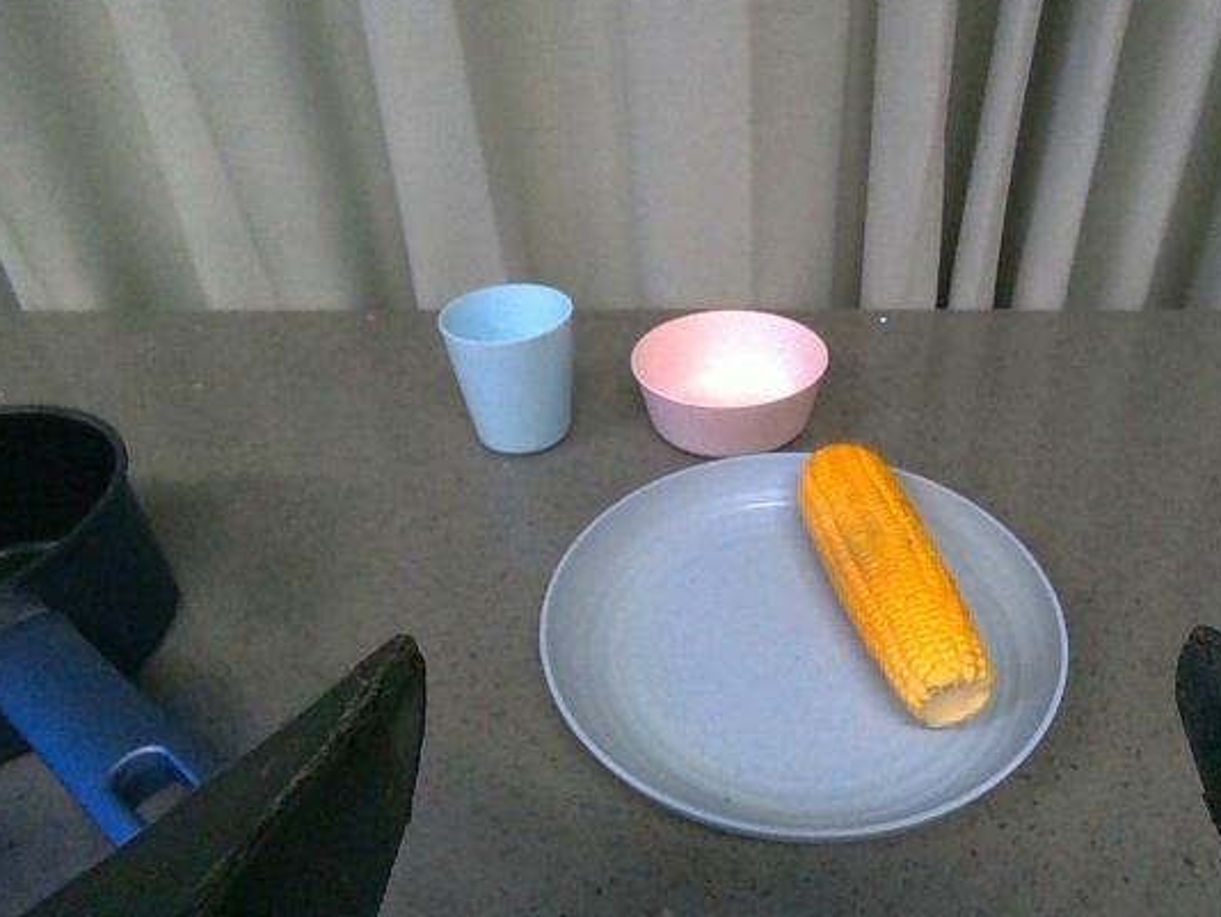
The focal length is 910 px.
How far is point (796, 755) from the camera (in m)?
0.36
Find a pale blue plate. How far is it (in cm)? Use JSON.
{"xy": [675, 694], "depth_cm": 39.1}
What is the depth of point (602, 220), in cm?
71.0
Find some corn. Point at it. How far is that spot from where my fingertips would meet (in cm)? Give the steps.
Where the fingertips would meet: pixel (794, 656), depth ≈ 10.0 cm
Corn: pixel (895, 579), depth ≈ 38.4 cm
Forward = object depth − fingertip depth = 38.4 − 10.0 = 28.4 cm
Right of the fingertips ≈ 6.5 cm
Down from the fingertips ≈ 3.1 cm
Total distance = √(forward² + right² + down²) = √(28.4² + 6.5² + 3.1²) = 29.3 cm
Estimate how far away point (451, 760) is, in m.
0.37
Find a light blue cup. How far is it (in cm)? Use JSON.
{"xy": [508, 364], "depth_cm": 50.6}
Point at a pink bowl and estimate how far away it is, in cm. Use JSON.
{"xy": [728, 378], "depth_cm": 60.7}
